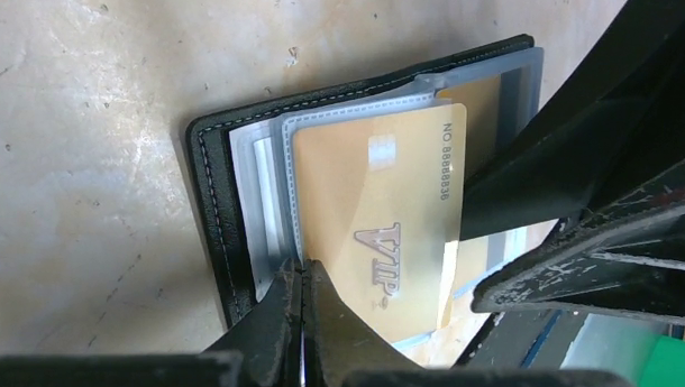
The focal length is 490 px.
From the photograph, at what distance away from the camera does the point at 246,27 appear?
5.25 inches

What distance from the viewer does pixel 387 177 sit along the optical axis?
14.6cm

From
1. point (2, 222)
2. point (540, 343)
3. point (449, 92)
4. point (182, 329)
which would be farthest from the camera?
point (540, 343)

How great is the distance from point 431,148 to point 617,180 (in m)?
0.072

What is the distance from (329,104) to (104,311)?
83 mm

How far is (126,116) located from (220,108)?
1.05 inches

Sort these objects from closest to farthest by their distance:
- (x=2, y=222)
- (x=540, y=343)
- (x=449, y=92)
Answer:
(x=2, y=222) → (x=449, y=92) → (x=540, y=343)

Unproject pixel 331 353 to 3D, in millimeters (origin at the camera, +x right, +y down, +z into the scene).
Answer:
(-2, 26, 78)

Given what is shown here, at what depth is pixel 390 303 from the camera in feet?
0.534

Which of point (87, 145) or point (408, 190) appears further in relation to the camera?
point (408, 190)

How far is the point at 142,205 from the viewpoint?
118 mm

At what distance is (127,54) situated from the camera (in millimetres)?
110

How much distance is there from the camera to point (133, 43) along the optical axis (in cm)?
11.0

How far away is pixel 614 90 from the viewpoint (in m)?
0.154

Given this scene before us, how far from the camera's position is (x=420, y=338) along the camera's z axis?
17.8 cm

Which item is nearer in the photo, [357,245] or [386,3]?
[357,245]

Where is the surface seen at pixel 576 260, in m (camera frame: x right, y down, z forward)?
(0.068, 0.020, 0.146)

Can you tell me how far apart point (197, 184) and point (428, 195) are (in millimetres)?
71

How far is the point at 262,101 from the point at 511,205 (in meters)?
0.093

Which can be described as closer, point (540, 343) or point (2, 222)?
point (2, 222)

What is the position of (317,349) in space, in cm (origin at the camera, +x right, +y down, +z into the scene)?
(-0.4, 2.6, 8.1)

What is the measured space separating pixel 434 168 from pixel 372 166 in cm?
2.1

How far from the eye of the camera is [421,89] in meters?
0.154
